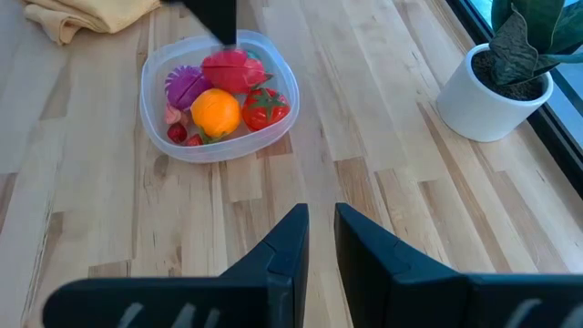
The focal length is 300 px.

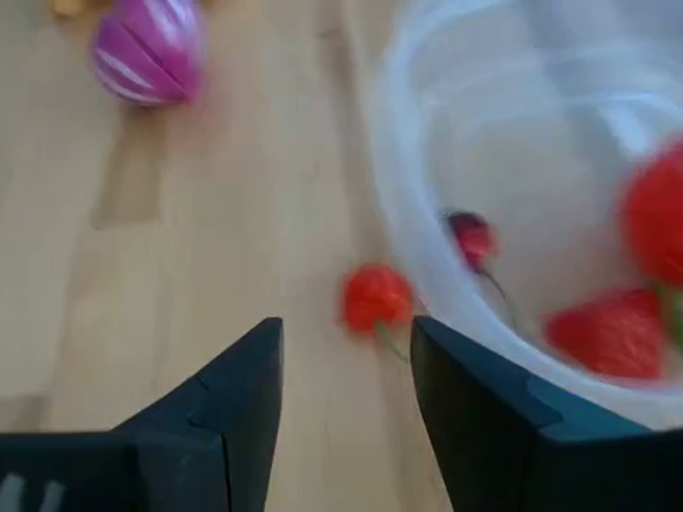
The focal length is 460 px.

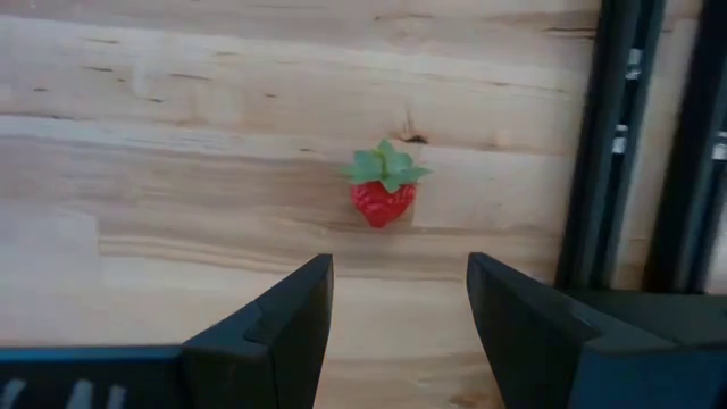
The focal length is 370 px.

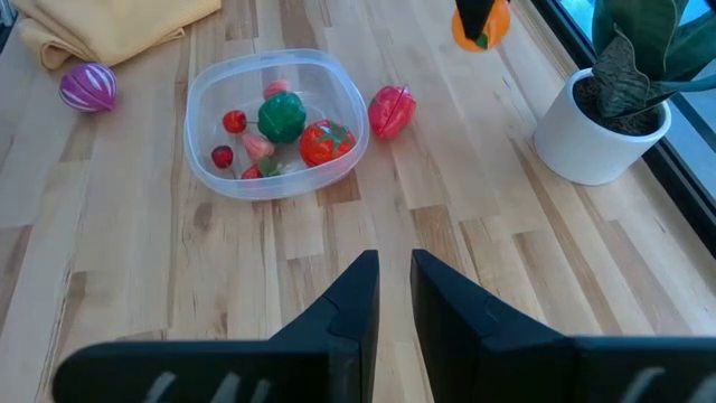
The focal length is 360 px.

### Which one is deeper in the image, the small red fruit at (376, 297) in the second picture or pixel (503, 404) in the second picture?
small red fruit at (376, 297) in the second picture

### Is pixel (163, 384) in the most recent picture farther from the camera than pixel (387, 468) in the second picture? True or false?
False.

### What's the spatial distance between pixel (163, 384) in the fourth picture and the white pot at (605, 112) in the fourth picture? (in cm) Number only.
40.3

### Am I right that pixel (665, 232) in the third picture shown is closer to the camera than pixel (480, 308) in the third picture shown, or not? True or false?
False.

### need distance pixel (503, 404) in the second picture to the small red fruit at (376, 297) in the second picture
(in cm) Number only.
9.6

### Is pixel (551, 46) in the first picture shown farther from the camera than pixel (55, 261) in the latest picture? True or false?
False.

